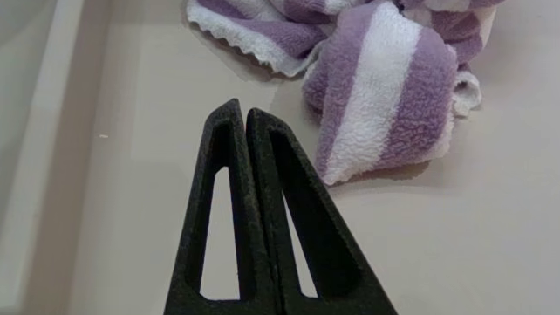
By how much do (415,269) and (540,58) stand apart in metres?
0.188

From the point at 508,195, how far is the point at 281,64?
5.57 inches

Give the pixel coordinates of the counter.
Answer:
[519, 250]

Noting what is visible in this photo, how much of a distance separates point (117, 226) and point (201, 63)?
0.391ft

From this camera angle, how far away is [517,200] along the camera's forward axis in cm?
31.5

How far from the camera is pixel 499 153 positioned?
0.333 metres

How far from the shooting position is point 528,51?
387 mm

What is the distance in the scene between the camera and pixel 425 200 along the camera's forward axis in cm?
30.7

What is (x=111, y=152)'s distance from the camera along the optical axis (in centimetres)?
29.7

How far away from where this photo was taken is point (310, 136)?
0.317m

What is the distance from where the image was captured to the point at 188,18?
351 mm

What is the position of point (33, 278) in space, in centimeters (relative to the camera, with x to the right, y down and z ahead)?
(-9.3, 4.6, 20.2)

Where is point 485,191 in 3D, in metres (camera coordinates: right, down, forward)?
(0.108, 0.018, 0.315)

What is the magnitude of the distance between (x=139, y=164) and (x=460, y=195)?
0.561 feet

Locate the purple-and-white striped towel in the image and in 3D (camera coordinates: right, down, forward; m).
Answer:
[372, 13], at (0.045, -0.073, 0.291)

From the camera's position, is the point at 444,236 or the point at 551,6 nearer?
the point at 444,236

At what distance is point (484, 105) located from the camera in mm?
354

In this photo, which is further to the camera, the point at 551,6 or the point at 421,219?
the point at 551,6
